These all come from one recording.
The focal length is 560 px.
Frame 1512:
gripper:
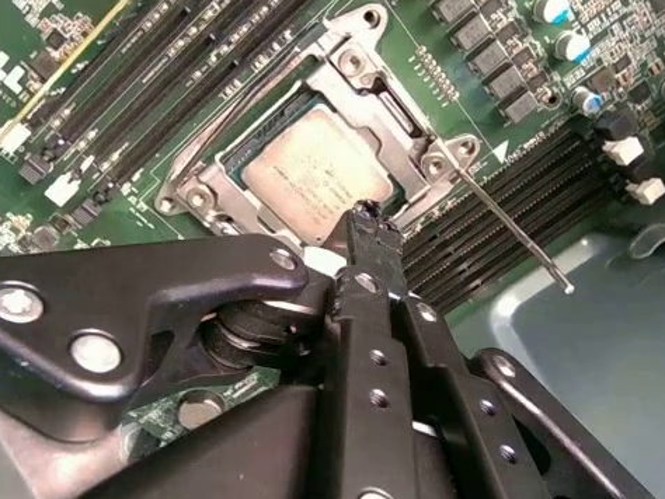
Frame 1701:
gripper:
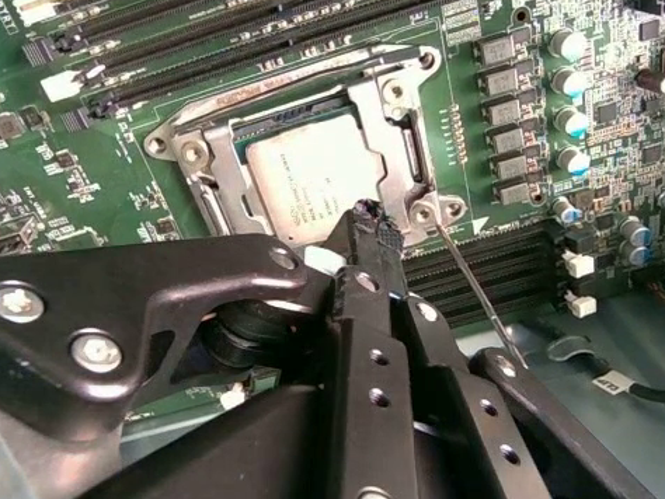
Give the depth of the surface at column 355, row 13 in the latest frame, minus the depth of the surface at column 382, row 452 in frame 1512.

4.0 inches.

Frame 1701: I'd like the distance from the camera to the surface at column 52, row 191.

7.7 inches.

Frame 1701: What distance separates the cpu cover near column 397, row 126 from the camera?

7.5 inches.

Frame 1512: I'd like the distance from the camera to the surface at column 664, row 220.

8.1 inches.

